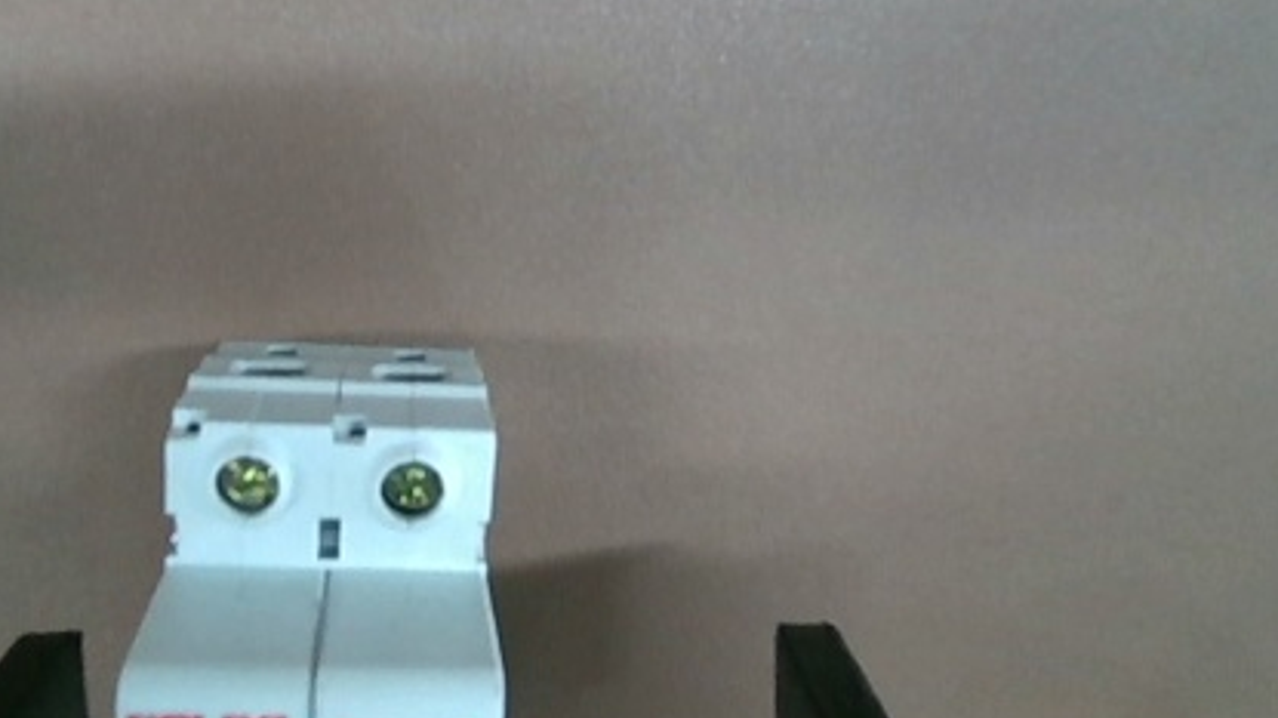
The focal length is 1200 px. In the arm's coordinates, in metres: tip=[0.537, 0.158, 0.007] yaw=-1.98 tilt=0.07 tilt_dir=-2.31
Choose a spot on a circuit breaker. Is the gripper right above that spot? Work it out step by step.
Circuit breaker: pixel (324, 657)
Where the gripper would land: (430, 651)
Offset right in the image ~ -0.010 m
Offset up in the image ~ 0.025 m
Image right, in the arm's axes = (cos(yaw), sin(yaw)) = (cos(-1.98), sin(-1.98)) = (-0.398, -0.917)
Image up, in the arm's axes = (-sin(yaw), cos(yaw)) = (0.917, -0.398)
Move = offset right * image right + offset up * image up = -0.010 * (-0.398, -0.917) + 0.025 * (0.917, -0.398) = (0.027, -0.001) m
Target = tip + move = (0.537, 0.158) + (0.027, -0.001) = (0.564, 0.157) m
Distance to move = sqrt(0.027**2 + (-0.001)**2) = 0.027 m
Lined up (within 0.02 m)? 0.027 >= 0.02, so no
